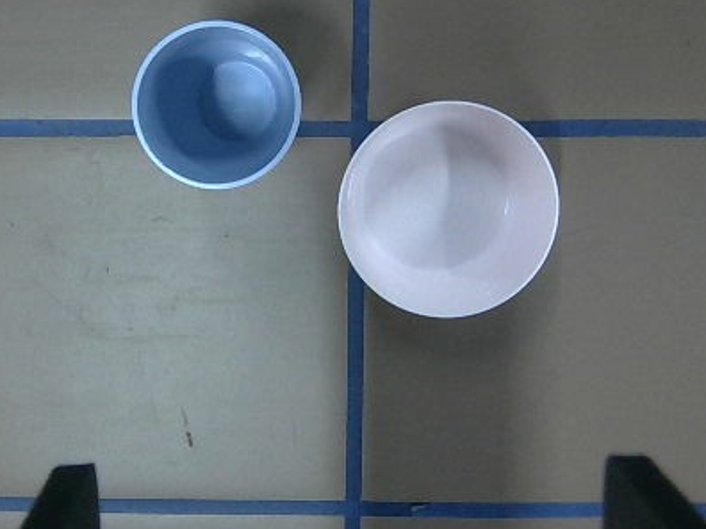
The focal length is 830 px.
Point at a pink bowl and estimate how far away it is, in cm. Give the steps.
Location: (450, 209)
Opposite edges: (337, 210), (558, 210)
Span in the image = 558 - 337 = 221 px
Physical span ≈ 11.9 cm
Distance = focal length × physical span / span in the image = 830 × 11.9 / 221 = 44.7 cm
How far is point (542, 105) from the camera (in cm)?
48.2
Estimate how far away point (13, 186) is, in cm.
49.5
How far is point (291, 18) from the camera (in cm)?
47.9
